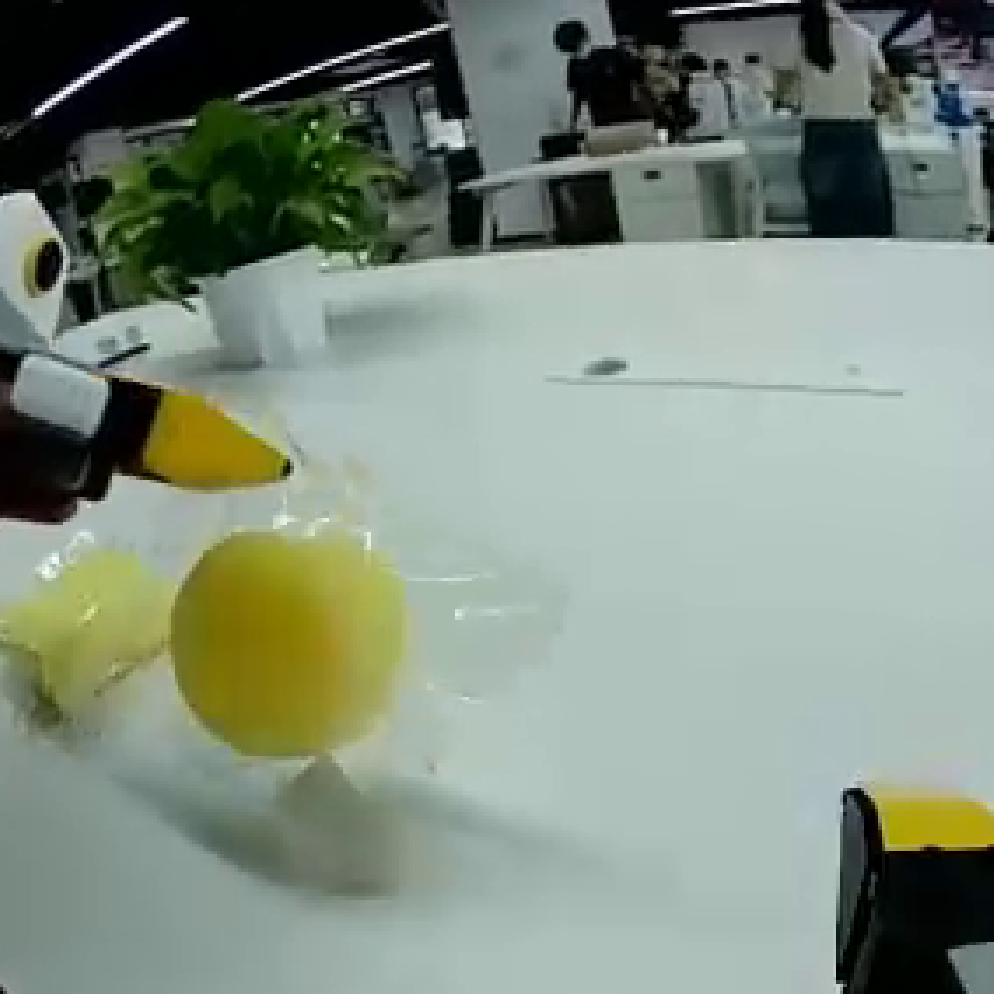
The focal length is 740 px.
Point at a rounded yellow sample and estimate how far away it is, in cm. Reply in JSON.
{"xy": [285, 624], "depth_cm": 23.4}
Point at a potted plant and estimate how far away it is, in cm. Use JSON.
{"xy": [239, 211], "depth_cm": 78.5}
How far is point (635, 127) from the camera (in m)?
3.54
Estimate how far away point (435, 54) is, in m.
5.32
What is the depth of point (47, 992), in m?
0.19
